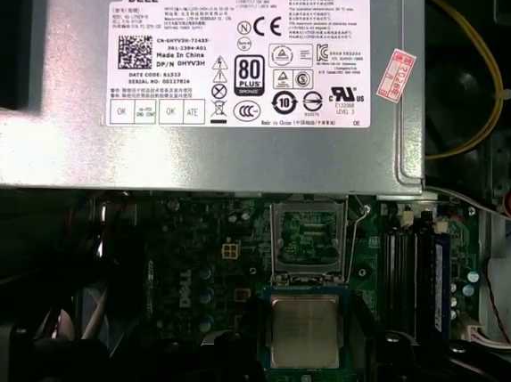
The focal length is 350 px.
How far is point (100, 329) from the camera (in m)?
0.170
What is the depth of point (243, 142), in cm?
10.3
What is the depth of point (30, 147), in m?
0.104
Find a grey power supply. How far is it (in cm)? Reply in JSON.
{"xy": [193, 72], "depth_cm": 10.4}
